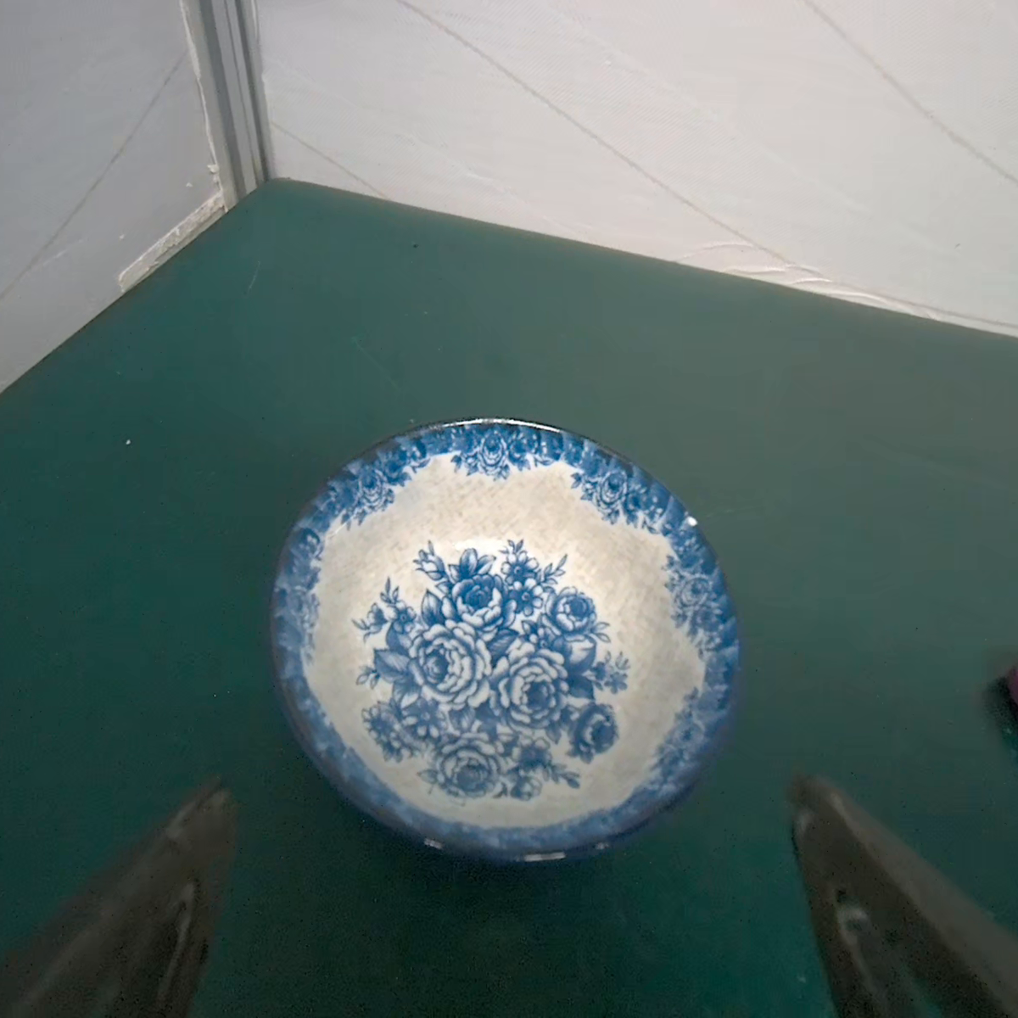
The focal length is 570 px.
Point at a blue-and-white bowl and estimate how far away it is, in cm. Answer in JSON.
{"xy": [506, 641], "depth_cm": 18.5}
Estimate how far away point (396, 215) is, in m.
0.394
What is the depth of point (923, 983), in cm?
7.0
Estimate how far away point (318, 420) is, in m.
0.255
